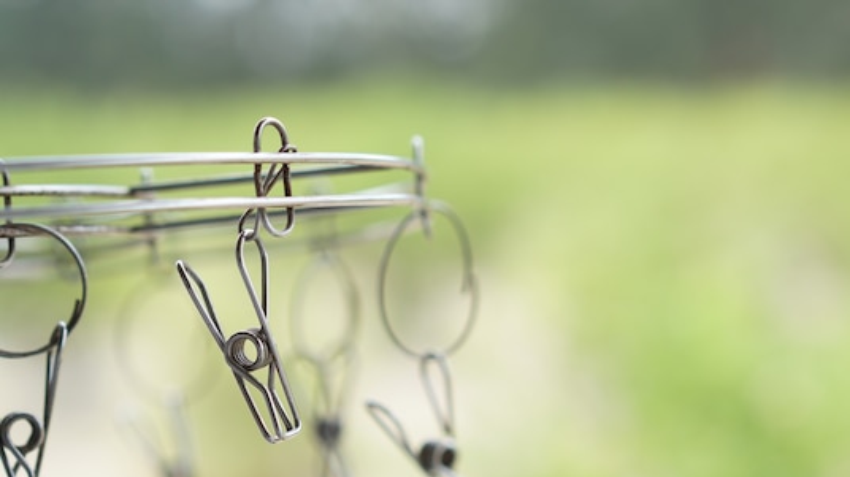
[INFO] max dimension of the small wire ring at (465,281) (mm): 46
